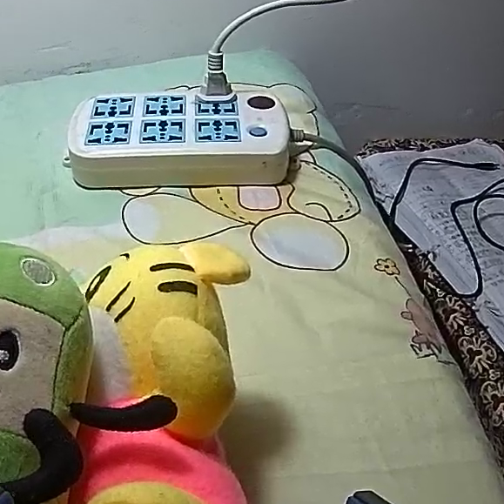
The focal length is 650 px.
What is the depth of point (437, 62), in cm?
65.7
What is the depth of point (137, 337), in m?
0.256
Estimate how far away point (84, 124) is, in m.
0.479
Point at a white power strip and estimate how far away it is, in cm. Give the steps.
Pixel: (169, 136)
Endpoints: (68, 141), (290, 135)
Size in pixels = √((290 - 68)² + (141 - 135)²) = 222 px
Physical size ≈ 16.5 cm
Distance = focal length · physical size / size in pixels = 650 · 16.5 / 222 = 48.3 cm
